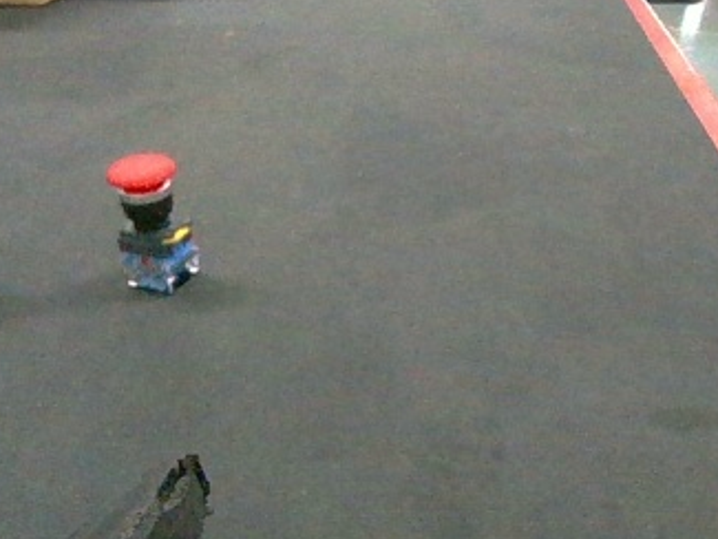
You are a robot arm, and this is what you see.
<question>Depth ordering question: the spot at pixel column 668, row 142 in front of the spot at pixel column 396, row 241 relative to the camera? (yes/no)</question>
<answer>no</answer>
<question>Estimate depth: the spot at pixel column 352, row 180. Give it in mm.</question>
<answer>707 mm</answer>
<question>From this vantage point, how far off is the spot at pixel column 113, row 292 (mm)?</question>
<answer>565 mm</answer>
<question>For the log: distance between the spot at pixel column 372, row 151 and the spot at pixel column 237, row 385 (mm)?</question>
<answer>332 mm</answer>
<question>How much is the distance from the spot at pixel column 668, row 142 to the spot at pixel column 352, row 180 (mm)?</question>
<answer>279 mm</answer>
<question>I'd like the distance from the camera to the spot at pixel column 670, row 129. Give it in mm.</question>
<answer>775 mm</answer>
